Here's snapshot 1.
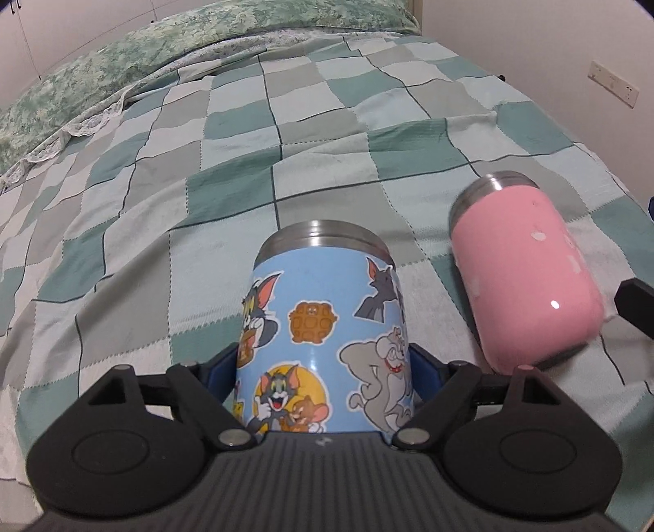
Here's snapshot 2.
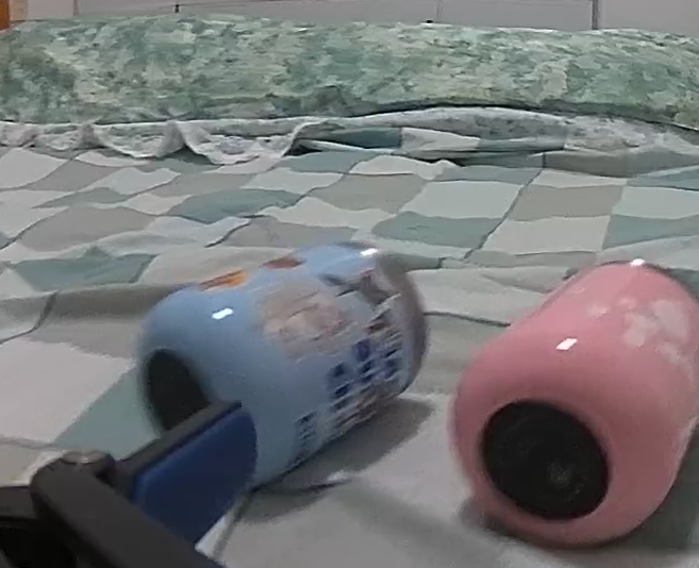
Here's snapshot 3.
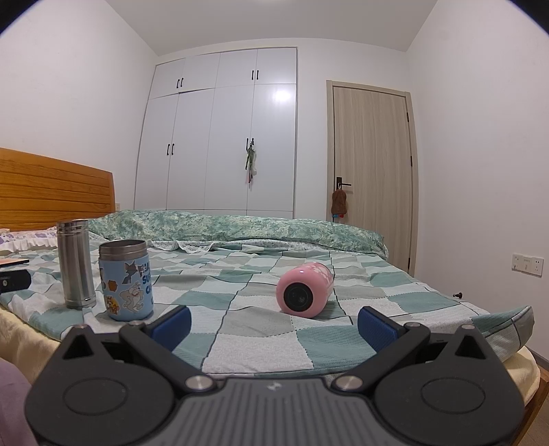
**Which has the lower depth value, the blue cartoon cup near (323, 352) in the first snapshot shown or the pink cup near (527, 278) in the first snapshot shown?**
Pretty sure it's the blue cartoon cup.

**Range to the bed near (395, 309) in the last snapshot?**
The camera is 390 millimetres from the bed near (395, 309) in the last snapshot.

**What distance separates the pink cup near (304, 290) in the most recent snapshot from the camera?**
Approximately 379 millimetres.

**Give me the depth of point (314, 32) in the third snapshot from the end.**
Somewhere near 563 millimetres.

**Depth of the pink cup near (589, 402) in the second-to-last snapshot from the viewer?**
I'd say 239 millimetres.

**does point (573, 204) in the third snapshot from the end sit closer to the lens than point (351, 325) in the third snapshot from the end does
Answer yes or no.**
no

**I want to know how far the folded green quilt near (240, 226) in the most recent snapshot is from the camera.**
Looks like 1229 millimetres.

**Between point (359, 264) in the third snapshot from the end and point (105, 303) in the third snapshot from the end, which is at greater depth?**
Point (105, 303) in the third snapshot from the end.

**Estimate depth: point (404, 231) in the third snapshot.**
Point (404, 231) in the third snapshot sits about 2303 millimetres away.

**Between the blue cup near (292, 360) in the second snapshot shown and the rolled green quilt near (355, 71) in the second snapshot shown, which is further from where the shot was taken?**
I think the rolled green quilt.

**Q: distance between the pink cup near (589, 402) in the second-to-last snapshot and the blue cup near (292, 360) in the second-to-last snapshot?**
Roughly 111 millimetres.

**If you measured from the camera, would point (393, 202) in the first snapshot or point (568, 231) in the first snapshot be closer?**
Pretty sure it's point (568, 231) in the first snapshot.

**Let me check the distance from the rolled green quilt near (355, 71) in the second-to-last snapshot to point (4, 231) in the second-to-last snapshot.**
Just about 555 millimetres.

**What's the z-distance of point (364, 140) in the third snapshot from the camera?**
I'd say 2256 millimetres.

